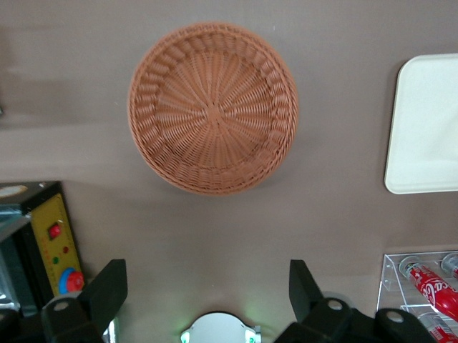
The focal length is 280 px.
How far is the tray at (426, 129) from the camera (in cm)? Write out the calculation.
Real size ≈ 27.0 cm
Opposite edges: (421, 56), (421, 193)
Size in pixels = 193 - 56 = 137 px
Distance from the camera = focal length * real size / size in pixels = 280 * 27.0 / 137 = 55.2 cm
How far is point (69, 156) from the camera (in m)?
0.553
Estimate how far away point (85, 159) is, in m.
0.556
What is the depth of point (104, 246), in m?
0.622
